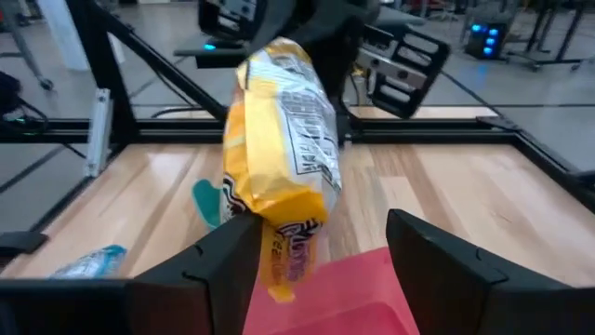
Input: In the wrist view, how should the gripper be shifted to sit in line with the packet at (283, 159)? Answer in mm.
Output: 15 mm left / 24 mm up
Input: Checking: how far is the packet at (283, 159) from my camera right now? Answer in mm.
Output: 100 mm
